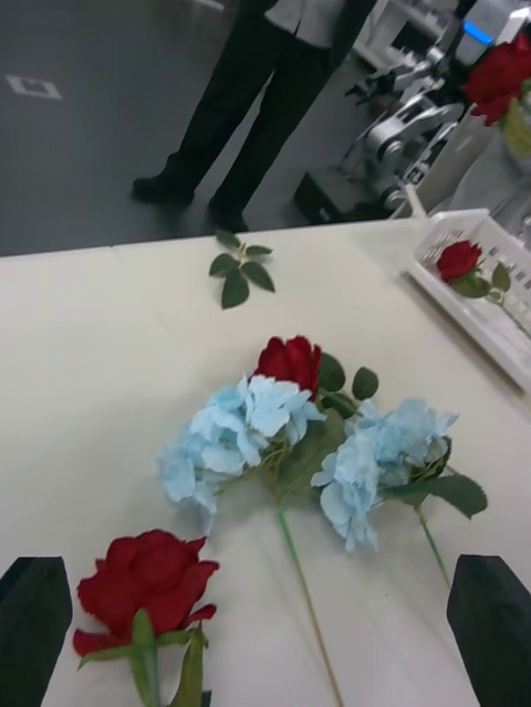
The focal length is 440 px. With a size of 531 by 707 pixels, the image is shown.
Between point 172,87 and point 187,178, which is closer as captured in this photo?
point 187,178

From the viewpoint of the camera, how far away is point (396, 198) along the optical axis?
2.436 m

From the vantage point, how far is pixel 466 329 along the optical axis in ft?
2.449

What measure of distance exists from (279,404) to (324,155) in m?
3.315

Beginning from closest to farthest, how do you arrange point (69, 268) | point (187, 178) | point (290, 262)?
point (69, 268) < point (290, 262) < point (187, 178)

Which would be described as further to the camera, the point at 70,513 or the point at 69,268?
the point at 69,268

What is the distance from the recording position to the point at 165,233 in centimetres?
187.0

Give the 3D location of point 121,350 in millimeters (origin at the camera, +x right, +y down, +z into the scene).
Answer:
(-142, -3, 435)

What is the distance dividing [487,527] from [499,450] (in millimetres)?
143

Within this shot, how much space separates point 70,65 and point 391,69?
175.9cm

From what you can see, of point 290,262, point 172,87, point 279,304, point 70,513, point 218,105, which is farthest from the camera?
point 172,87

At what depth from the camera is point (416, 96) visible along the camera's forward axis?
7.141 feet

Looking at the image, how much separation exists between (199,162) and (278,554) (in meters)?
1.803

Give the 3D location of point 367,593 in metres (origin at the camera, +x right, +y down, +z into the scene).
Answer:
(0.094, 0.216, 0.386)

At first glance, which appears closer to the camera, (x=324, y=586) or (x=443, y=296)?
(x=324, y=586)

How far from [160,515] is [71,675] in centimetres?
11.5

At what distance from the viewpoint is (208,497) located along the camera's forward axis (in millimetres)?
323

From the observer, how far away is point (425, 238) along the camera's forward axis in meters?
0.790

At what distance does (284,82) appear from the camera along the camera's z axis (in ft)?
5.195

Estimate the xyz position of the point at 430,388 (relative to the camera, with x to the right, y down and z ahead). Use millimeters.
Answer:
(243, 50, 626)

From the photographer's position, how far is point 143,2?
3.653 metres

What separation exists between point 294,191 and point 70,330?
2464 millimetres

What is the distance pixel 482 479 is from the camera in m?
0.550
